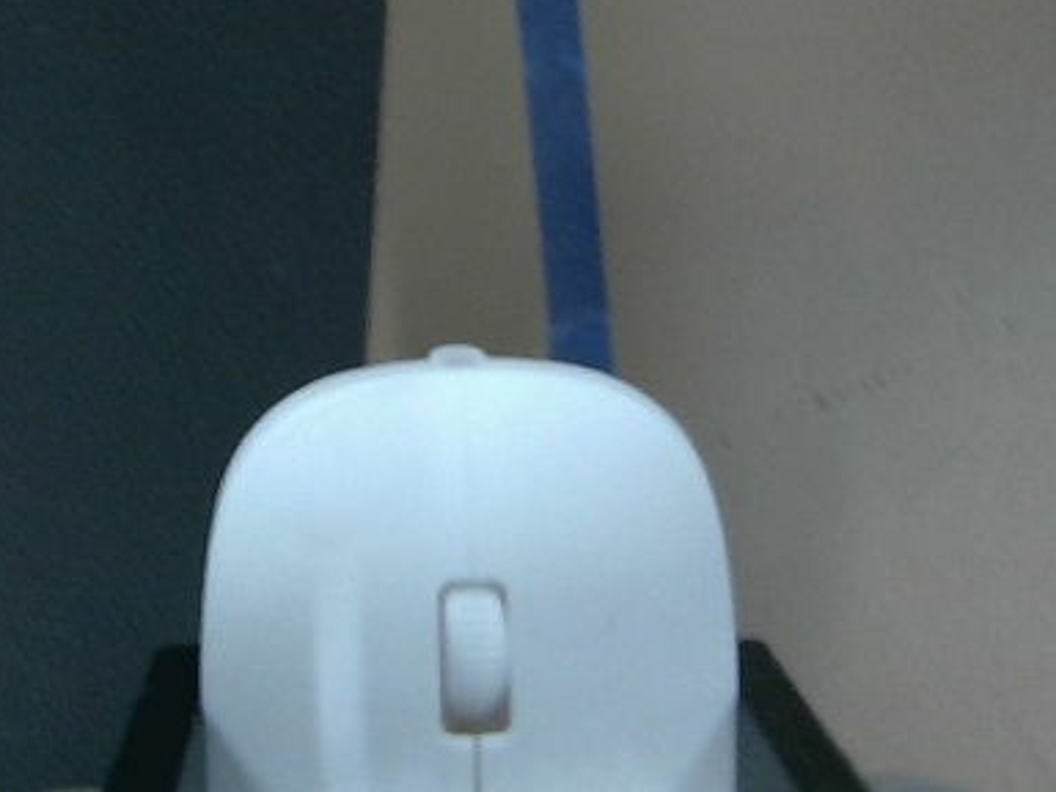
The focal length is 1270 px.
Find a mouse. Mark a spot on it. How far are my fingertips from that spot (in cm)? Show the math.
Where the fingertips would meet: pixel (460, 716), depth ≈ 16.0 cm
Mouse: pixel (471, 625), depth ≈ 13.1 cm
Ahead = object depth - fingertip depth = 13.1 - 16.0 = -2.9 cm
Right of the fingertips ≈ -0.1 cm
Down from the fingertips ≈ -2.0 cm
Distance = √(ahead² + right² + down²) = √((-2.9)² + (-0.1)² + (-2.0)²) = 3.5 cm
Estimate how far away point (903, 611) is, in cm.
21.5
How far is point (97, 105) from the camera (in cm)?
20.1
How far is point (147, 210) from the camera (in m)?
0.20
